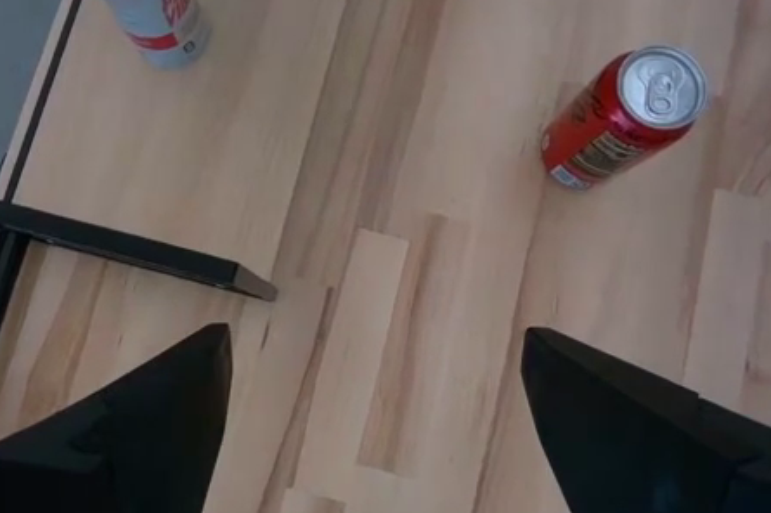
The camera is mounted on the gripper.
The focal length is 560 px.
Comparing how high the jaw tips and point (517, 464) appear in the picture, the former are higher.
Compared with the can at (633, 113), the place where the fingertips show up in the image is lower.
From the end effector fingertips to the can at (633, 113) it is 30 cm.
